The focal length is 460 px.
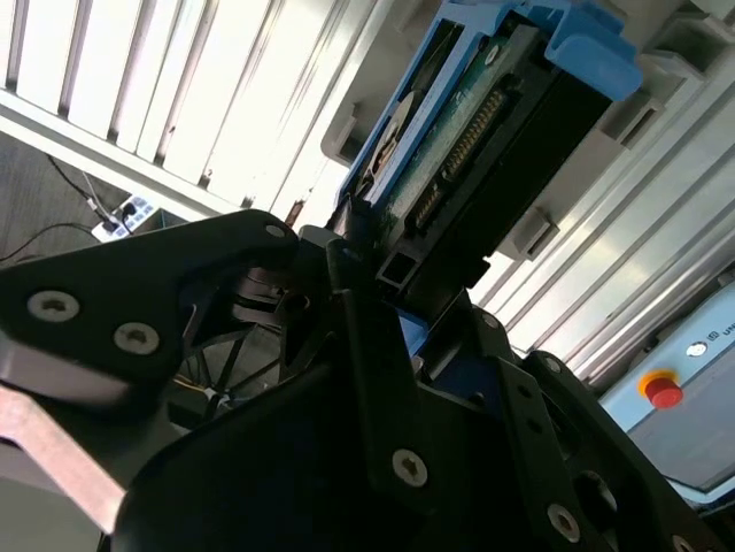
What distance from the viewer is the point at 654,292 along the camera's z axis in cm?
43.2

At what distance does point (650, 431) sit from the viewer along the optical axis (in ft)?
1.572

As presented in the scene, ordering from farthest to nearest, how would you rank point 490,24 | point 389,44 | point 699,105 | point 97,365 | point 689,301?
point 689,301
point 699,105
point 389,44
point 490,24
point 97,365

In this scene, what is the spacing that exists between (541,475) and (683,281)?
442mm

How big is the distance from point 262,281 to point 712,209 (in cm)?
43.1

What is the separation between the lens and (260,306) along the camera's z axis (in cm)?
10.9

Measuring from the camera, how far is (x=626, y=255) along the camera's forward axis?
41.4 cm

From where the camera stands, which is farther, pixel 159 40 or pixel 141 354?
pixel 159 40

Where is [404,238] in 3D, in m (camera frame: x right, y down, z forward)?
(0.010, -0.009, 0.114)

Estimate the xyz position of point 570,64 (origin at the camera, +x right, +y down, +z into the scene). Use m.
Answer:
(0.040, -0.041, 0.089)

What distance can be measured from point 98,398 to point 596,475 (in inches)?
3.69

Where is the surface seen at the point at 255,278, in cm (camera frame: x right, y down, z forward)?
(-2.6, 0.1, 10.7)

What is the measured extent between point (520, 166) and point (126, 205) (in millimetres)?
1401

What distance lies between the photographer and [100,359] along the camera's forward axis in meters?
0.062

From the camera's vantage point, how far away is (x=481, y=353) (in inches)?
4.32

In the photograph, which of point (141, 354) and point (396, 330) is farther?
point (396, 330)

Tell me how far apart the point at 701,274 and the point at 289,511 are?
485 mm

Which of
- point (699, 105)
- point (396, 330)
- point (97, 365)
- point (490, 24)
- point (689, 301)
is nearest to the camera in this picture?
point (97, 365)

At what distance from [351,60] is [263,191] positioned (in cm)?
13.1

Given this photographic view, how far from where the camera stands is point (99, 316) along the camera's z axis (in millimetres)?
68

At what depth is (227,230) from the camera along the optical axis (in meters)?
0.102

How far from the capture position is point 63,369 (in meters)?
0.060

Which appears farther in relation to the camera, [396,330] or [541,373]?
[541,373]
